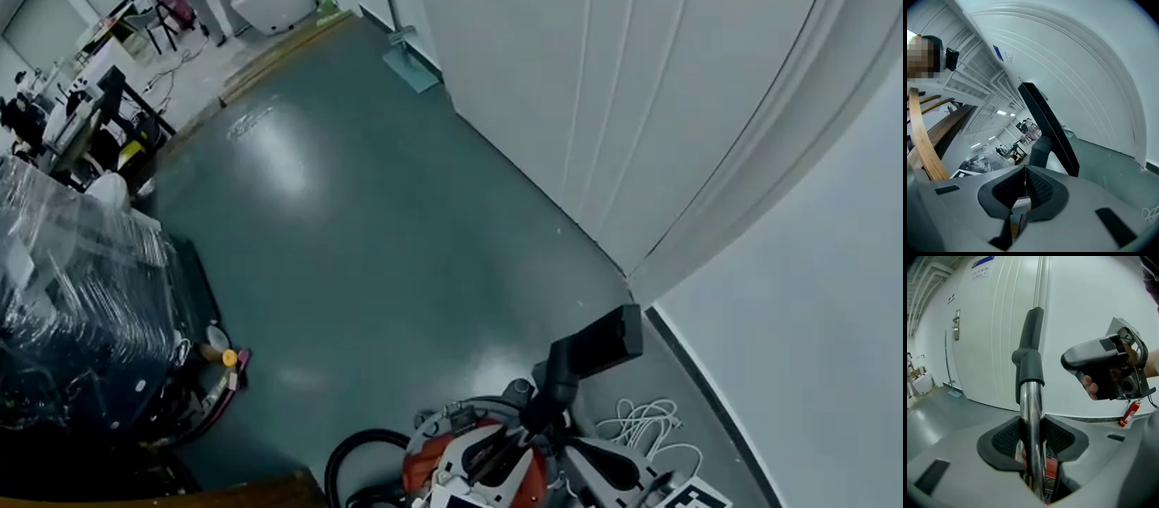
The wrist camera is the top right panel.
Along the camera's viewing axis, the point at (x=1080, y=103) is 0.52 metres out.
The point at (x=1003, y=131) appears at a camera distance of 4.57 metres.
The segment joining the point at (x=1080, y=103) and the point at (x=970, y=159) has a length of 1.39 metres.
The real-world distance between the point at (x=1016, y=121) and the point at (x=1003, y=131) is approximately 1.10 metres.
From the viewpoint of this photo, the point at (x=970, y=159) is 0.75 metres away.
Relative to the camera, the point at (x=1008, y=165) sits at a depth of 1.31 metres.
